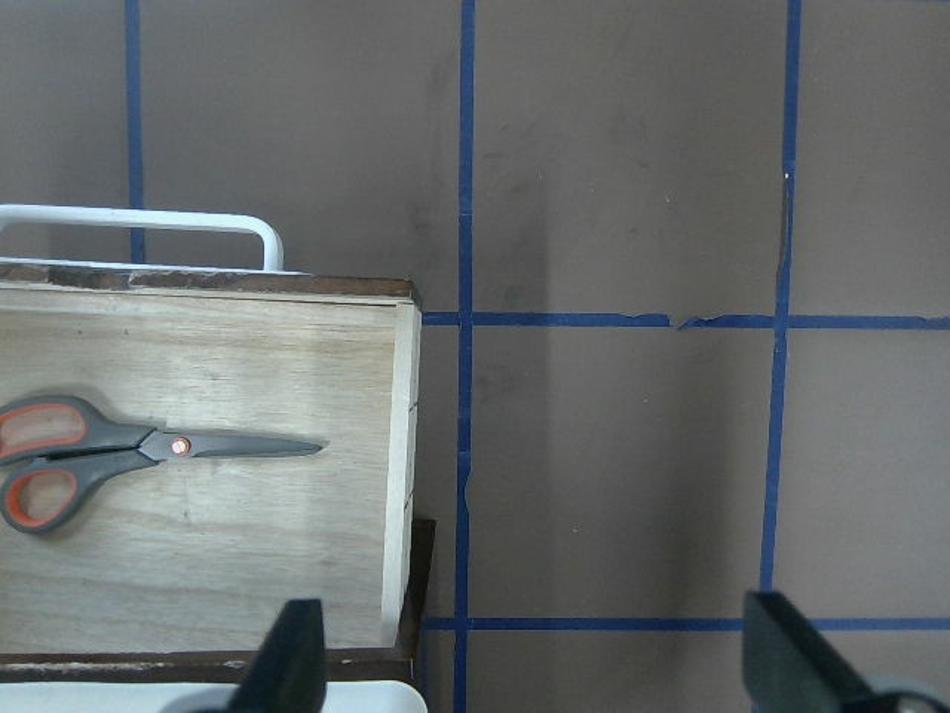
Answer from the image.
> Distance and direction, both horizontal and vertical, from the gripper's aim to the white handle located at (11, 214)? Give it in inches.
Jog 10.5 inches to the left and 4.6 inches up.
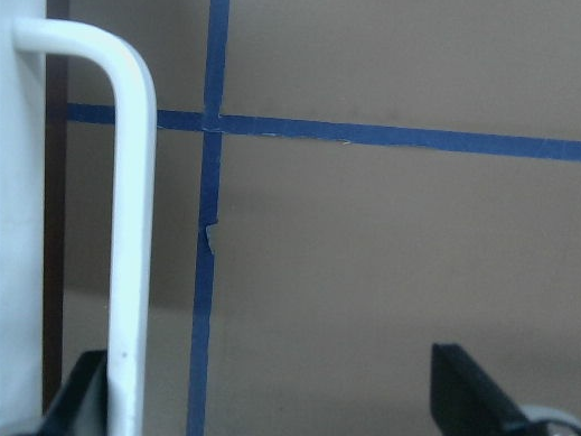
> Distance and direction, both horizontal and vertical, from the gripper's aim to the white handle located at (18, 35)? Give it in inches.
Jog 2.5 inches to the left and 3.7 inches up.
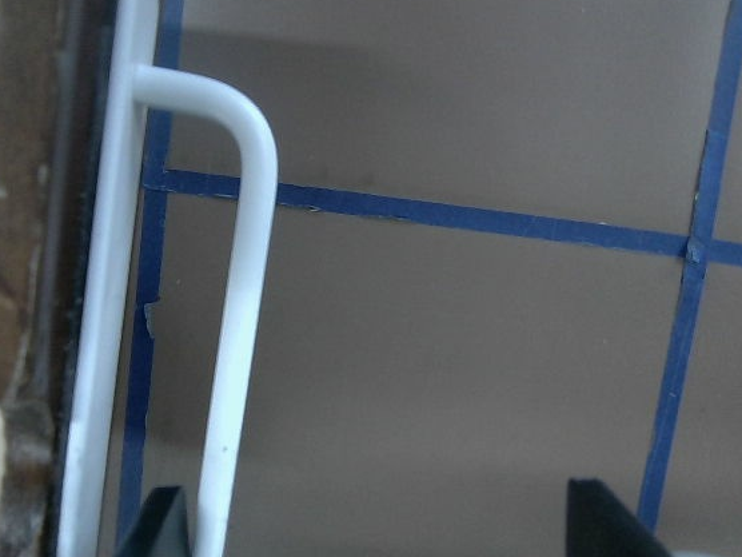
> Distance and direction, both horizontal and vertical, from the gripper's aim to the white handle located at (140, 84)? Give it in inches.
Jog 1.9 inches to the left and 3.9 inches up.
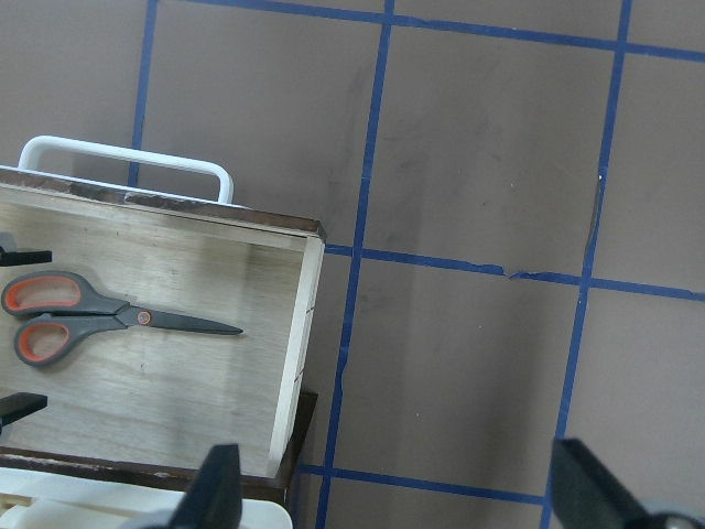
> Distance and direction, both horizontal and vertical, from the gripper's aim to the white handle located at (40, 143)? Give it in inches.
Jog 10.2 inches to the left and 5.1 inches up.
